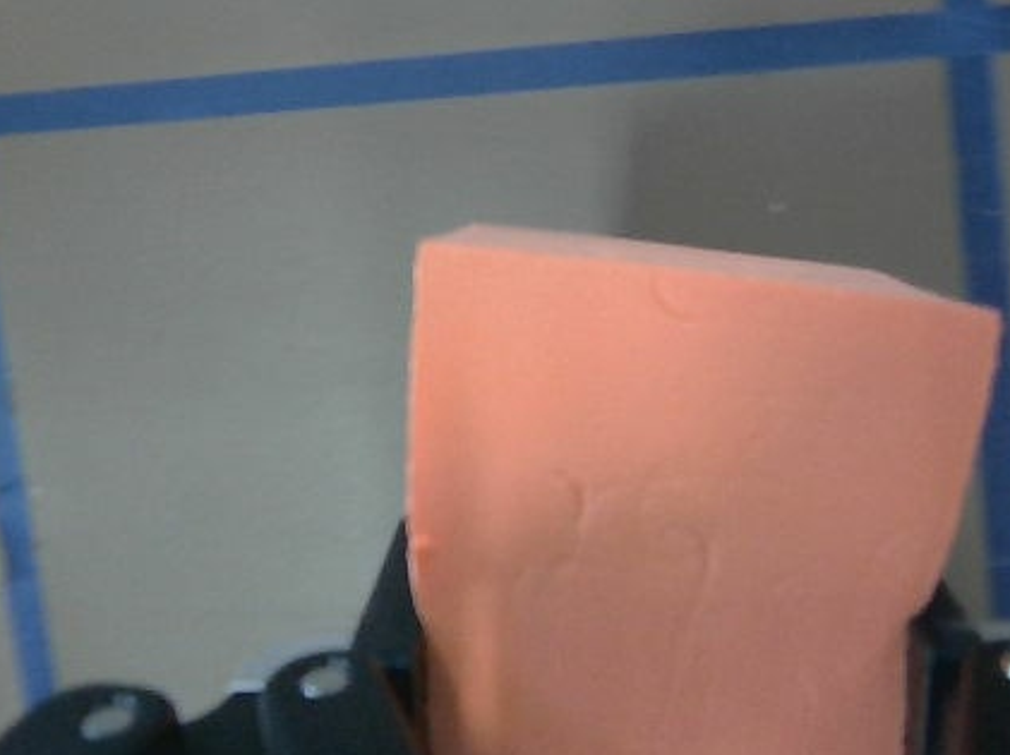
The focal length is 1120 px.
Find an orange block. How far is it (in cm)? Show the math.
Location: (689, 461)
Opposite edges: (408, 492), (944, 561)
Size in the image = sqrt((944 - 408)**2 + (561 - 492)**2) = 540 px
True size ~ 6.4 cm
Distance from the camera = focal length * true size / size in the image = 1120 * 6.4 / 540 = 13.3 cm
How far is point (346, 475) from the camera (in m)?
0.284
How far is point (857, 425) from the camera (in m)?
0.133
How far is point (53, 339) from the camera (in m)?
0.291
